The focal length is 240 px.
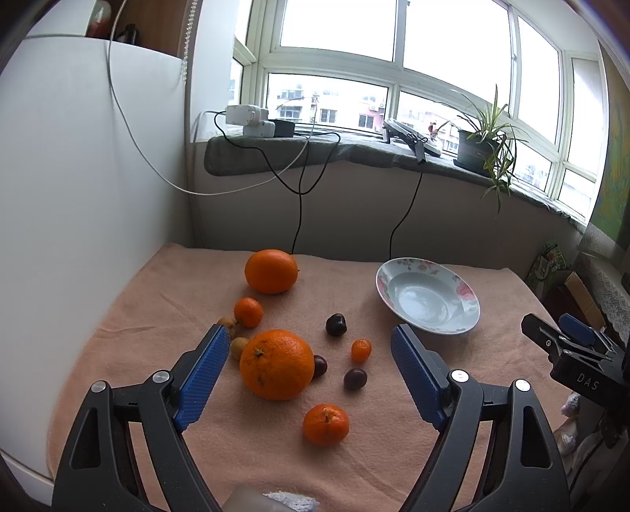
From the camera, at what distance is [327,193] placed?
0.518 metres

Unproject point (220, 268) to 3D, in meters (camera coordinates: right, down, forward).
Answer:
(-0.150, 0.011, 0.387)

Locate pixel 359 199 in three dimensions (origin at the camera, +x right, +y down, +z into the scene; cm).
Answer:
(11.0, -14.2, 52.6)

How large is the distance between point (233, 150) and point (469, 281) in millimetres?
565

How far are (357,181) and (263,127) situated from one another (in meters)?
0.241

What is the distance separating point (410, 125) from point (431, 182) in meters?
0.863

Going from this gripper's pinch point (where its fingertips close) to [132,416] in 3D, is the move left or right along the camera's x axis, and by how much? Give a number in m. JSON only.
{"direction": "left", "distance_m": 0.062}

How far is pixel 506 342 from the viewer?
280 millimetres

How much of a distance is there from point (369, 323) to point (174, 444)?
29.9 cm

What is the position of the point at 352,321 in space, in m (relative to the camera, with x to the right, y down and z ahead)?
(0.057, 0.080, 0.317)

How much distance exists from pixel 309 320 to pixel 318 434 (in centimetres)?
16.3

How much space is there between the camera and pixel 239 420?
0.620ft

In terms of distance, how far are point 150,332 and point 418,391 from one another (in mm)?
309

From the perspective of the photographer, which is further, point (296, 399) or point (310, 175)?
point (310, 175)

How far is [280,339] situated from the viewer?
0.712ft

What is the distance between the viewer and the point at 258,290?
1.113 ft

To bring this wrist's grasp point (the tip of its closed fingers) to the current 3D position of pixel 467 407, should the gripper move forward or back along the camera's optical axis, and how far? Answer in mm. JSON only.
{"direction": "back", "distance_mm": 77}

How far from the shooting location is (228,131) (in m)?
0.497

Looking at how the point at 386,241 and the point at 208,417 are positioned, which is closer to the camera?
the point at 208,417

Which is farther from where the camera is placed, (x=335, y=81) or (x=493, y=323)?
(x=335, y=81)

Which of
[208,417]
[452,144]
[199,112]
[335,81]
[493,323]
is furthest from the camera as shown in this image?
[452,144]

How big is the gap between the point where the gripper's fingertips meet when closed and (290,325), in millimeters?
181

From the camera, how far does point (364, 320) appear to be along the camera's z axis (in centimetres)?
32.0

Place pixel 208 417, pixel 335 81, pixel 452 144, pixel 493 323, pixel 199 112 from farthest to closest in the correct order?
1. pixel 452 144
2. pixel 335 81
3. pixel 199 112
4. pixel 493 323
5. pixel 208 417

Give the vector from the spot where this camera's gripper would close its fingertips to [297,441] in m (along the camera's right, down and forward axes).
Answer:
(-0.011, 0.129, 0.046)

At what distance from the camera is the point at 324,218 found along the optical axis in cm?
54.8

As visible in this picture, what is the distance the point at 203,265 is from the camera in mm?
388
